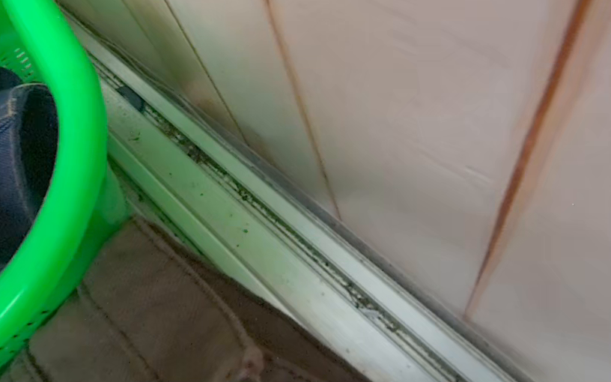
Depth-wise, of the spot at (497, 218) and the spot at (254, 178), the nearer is the spot at (497, 218).
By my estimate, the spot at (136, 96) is 0.329 m from the camera.
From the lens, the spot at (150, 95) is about 0.323 m away.
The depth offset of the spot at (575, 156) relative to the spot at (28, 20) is -0.071 m.
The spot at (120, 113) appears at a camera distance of 0.322 m.
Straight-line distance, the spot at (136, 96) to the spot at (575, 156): 0.289 m.
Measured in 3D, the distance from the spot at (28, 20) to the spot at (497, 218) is 0.166 m.
